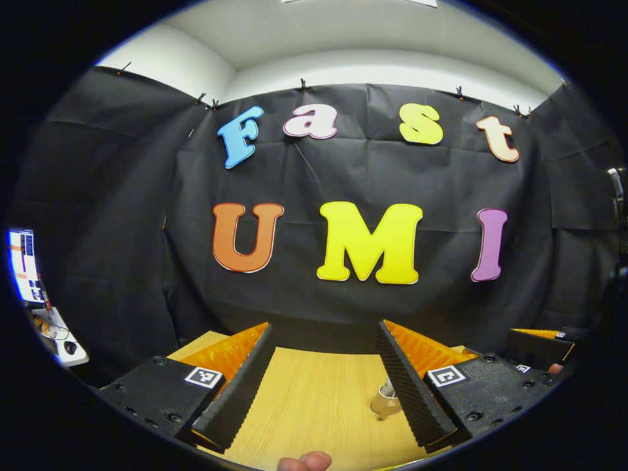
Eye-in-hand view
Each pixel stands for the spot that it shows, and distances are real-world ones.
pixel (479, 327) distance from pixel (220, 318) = 62.3cm.
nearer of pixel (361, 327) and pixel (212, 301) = Pixel (361, 327).
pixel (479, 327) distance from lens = 31.8cm.
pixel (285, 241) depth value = 42.9cm.
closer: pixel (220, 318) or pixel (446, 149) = Pixel (446, 149).
